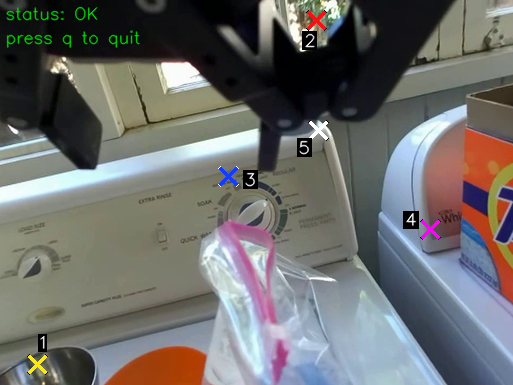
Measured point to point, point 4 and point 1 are 0.49 metres apart.
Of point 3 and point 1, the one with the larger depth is point 3.
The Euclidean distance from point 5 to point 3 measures 0.14 metres.
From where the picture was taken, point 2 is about 0.75 metres away.
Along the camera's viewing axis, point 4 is 0.53 metres out.
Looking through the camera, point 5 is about 0.53 metres away.
